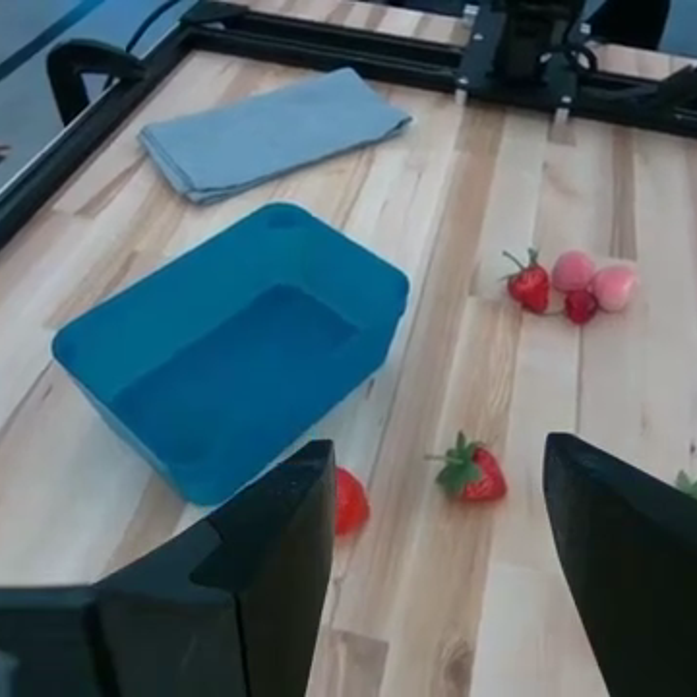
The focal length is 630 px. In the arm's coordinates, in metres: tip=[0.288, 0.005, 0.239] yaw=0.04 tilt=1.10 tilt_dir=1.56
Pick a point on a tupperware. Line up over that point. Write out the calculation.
Tupperware: at (235, 349)
Spot straight below the gripper: below the picture
Gap right in the picture ≈ -0.091 m
Gap up in the picture ≈ 0.238 m
Picture right, in the arm's axes = (cos(yaw), sin(yaw)) = (cos(0.04), sin(0.04)) = (0.999, 0.040)
Picture up, in the arm's axes = (-sin(yaw), cos(yaw)) = (-0.040, 0.999)
Move = gap right * picture right + gap up * picture up = -0.091 * (0.999, 0.040) + 0.238 * (-0.040, 0.999) = (-0.100, 0.234) m
Target = tip + move = (0.288, 0.005) + (-0.100, 0.234) = (0.188, 0.239) m
Length of the move = sqrt((-0.100)^2 + 0.234^2) = 0.254 m
Lined up before moving (within 0.02 m)? 0.254 >= 0.02, so no
